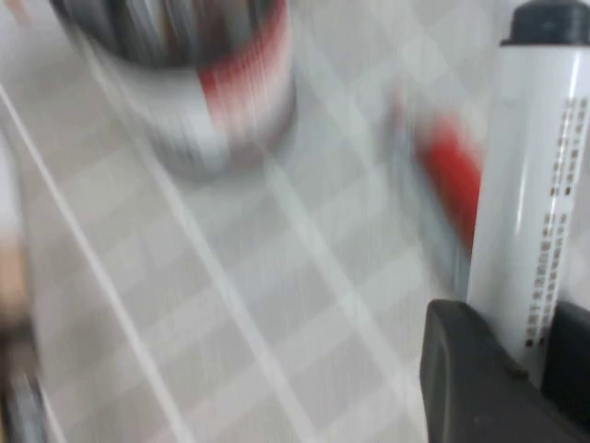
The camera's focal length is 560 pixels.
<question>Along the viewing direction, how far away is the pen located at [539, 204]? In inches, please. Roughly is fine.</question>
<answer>I'd say 4 in.</answer>
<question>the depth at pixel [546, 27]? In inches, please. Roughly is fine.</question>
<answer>Its depth is about 4 in.</answer>
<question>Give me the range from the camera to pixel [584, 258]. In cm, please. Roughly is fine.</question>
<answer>Roughly 27 cm.</answer>
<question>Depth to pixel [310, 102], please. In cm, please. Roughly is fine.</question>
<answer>It's about 30 cm away.</answer>
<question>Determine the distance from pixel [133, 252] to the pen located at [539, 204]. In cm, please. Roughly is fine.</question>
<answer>About 23 cm apart.</answer>
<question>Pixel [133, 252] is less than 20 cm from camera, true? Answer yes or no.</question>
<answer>No.</answer>
